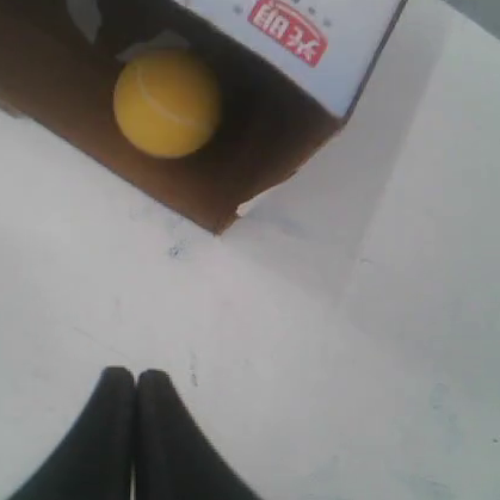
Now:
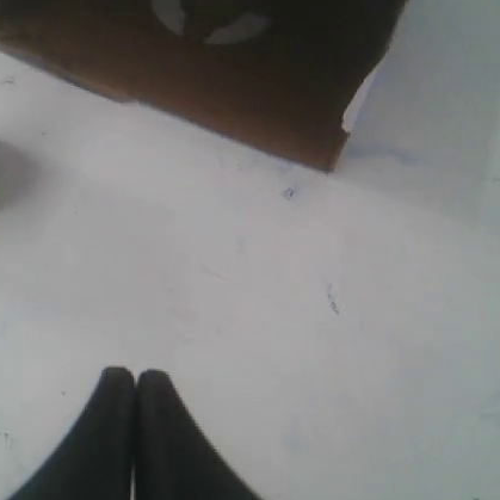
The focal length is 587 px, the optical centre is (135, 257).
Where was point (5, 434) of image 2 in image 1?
out of view
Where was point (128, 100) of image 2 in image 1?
[22, 114]
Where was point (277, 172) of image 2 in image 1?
[166, 225]
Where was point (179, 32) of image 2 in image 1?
[92, 40]
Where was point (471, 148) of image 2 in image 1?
[350, 224]
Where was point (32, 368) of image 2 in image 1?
out of view
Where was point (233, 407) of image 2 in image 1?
hidden
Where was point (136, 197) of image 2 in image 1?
[16, 237]
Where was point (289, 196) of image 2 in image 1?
[173, 254]
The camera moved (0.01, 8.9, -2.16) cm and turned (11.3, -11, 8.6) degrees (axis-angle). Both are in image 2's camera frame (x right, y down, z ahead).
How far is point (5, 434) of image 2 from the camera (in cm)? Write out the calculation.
In image 1: out of view, so can't triangulate
Depth ≈ 26.3 cm
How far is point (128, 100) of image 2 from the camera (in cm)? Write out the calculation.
In image 1: (22, 114)
Lens distortion: small
With the camera's turn undone = (22, 114) rotated by (-11.3, 11, -8.6) degrees = (127, 243)
Disparity in y = 243 − 100 = 143 px
Pixels from centre = 243 − 257 = -14 px
Depth = (focal length × move down − pixels from centre × move ahead) ÷ disparity = (587 × 8.9 − (-14) × (-2.16)) ÷ 143 = (5224.3 − 30.24) ÷ 143 = 5194.06 ÷ 143 = 36.3 cm
